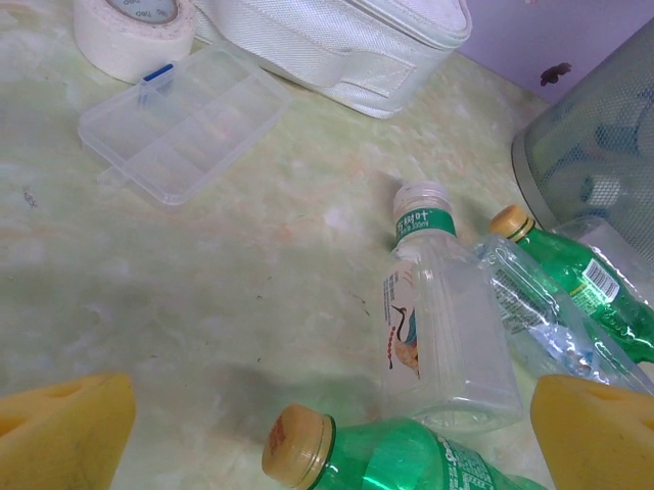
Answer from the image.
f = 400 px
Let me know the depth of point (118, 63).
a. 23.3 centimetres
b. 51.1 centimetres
a. 23.3 centimetres
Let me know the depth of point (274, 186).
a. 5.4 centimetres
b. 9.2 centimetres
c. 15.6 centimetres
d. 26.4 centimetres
d. 26.4 centimetres
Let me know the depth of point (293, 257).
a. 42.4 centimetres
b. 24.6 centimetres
b. 24.6 centimetres
